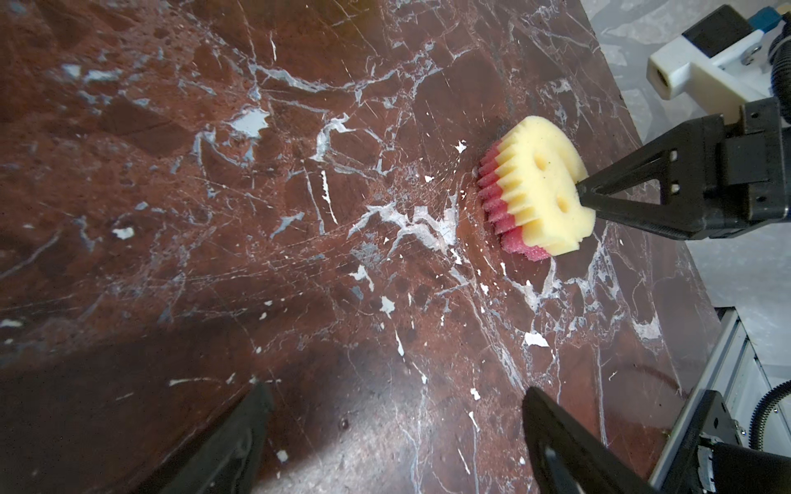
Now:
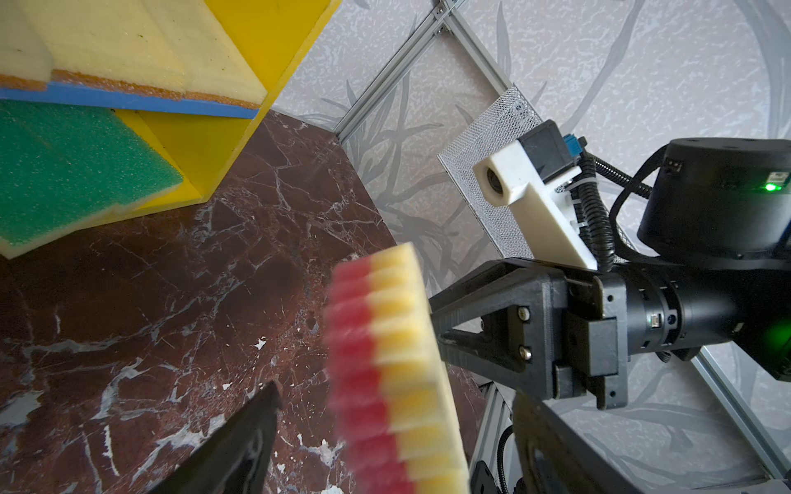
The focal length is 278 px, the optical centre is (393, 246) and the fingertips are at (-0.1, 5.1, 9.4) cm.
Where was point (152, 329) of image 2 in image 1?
[355, 88]
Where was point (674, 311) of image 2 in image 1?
out of view
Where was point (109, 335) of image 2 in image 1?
[317, 79]
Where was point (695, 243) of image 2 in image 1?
out of view
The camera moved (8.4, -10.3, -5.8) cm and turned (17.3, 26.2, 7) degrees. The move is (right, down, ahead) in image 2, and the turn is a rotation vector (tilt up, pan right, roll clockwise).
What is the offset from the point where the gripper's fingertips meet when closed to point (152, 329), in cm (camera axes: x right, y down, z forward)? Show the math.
Same point in image 1: (355, 88)
Lens distortion: small, but non-square pixels can throw off triangulation
Estimated depth ≈ 23.9 cm
Right of the camera ≈ -20.9 cm
Down from the camera ≈ 6.7 cm
Offset = (right, down, depth) - fingertips = (-20.9, 6.7, 23.9) - (-0.1, 5.1, 9.4) = (-20.8, 1.6, 14.5) cm
Between the fingers? no
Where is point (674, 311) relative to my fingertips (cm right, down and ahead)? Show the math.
Same point in image 1: out of view, so can't triangulate
Estimated depth ≈ 16.2 cm
Right of the camera ≈ 16.4 cm
Down from the camera ≈ 3.6 cm
Offset = (right, down, depth) - fingertips = (16.4, 3.6, 16.2) - (-0.1, 5.1, 9.4) = (16.5, -1.5, 6.8) cm
Between the fingers? no
